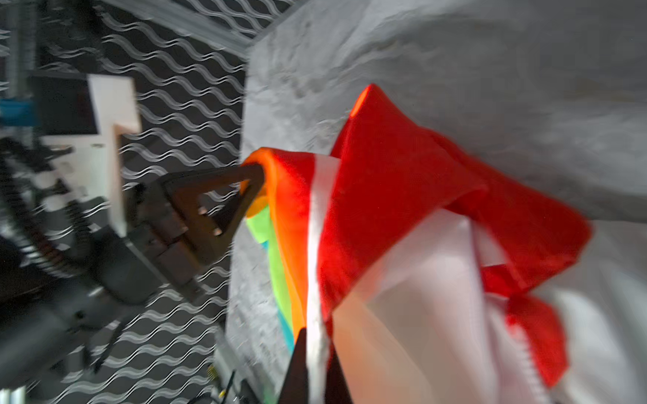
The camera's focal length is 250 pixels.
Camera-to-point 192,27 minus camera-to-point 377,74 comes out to 0.26 metres.
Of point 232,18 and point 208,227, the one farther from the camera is point 232,18.
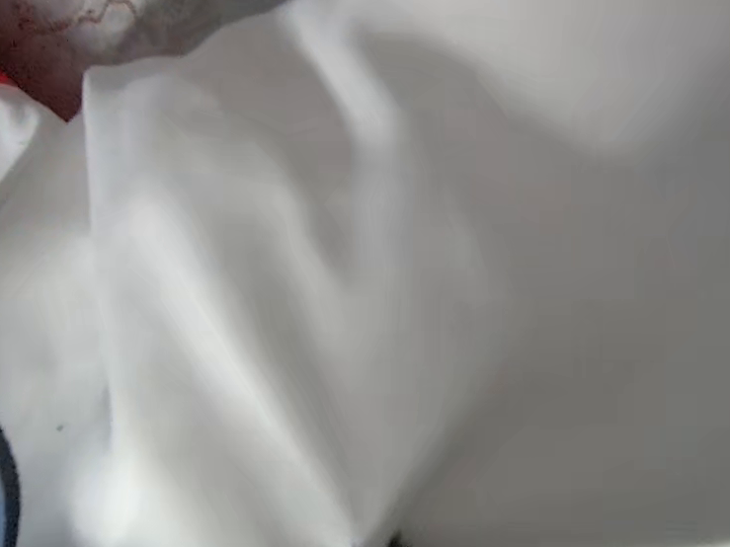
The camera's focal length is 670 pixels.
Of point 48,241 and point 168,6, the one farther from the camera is point 168,6.
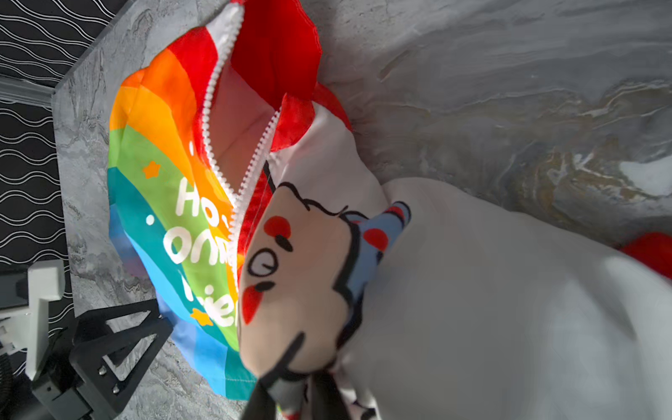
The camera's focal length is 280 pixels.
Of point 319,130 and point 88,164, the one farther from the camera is point 88,164.
